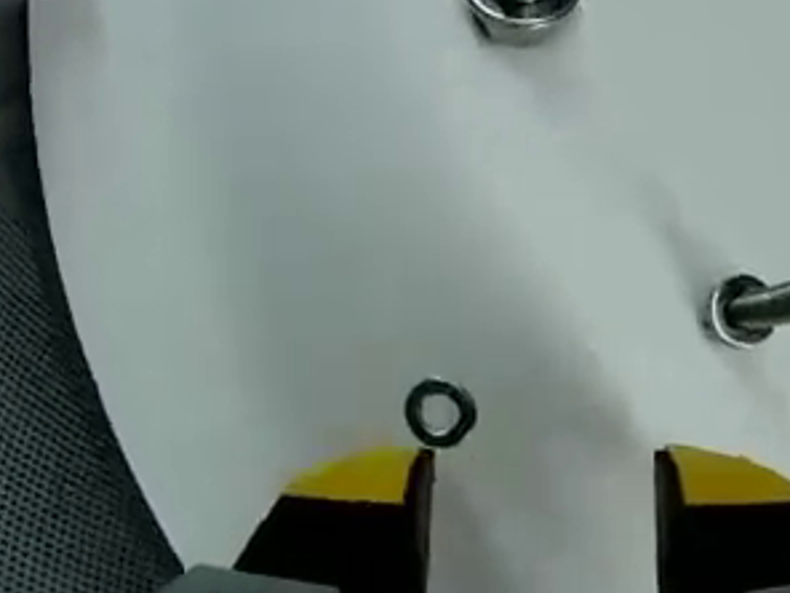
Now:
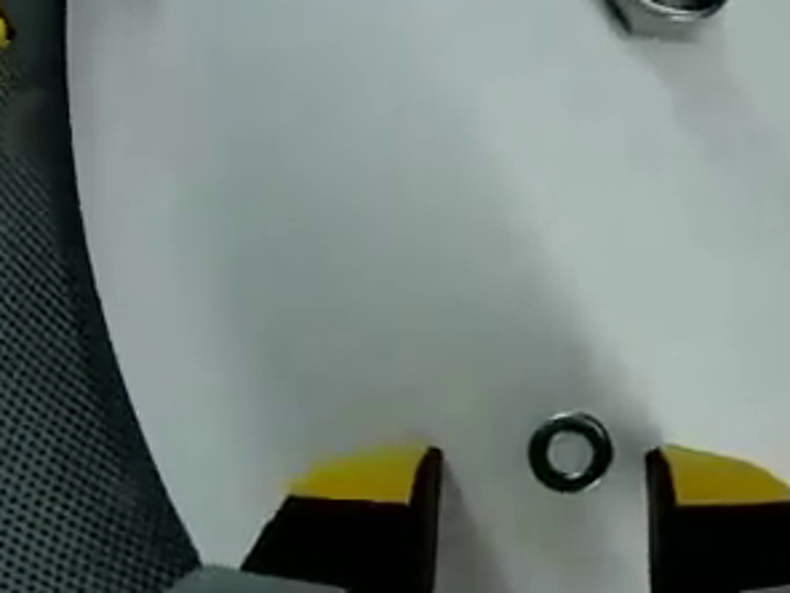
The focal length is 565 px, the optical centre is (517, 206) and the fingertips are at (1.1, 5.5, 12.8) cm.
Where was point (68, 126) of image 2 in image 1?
[36, 167]
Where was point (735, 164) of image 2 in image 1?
[586, 155]
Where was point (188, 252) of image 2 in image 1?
[140, 272]
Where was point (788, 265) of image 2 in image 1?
[638, 246]
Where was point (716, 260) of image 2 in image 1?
[568, 243]
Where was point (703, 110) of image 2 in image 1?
[558, 109]
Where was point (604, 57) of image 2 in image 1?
[467, 65]
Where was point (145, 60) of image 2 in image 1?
[94, 93]
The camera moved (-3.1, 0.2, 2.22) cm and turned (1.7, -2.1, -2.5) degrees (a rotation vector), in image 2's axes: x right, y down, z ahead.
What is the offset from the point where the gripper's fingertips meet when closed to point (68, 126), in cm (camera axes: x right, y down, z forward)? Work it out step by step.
In image 1: (36, 167)
Lens distortion: too large to triangulate
Depth ≈ 15.5 cm
Right of the camera ≈ -16.3 cm
Down from the camera ≈ -2.9 cm
Offset = (right, down, depth) - fingertips = (-16.3, -2.9, 15.5) - (1.1, 5.5, 12.8) = (-17.4, -8.4, 2.7) cm
Between the fingers? no
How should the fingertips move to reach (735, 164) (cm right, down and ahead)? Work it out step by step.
In image 1: (586, 155)
Lens distortion: too large to triangulate
Depth ≈ 14.3 cm
Right of the camera ≈ 5.8 cm
Down from the camera ≈ -1.1 cm
Offset = (right, down, depth) - fingertips = (5.8, -1.1, 14.3) - (1.1, 5.5, 12.8) = (4.7, -6.6, 1.5) cm
Between the fingers? no
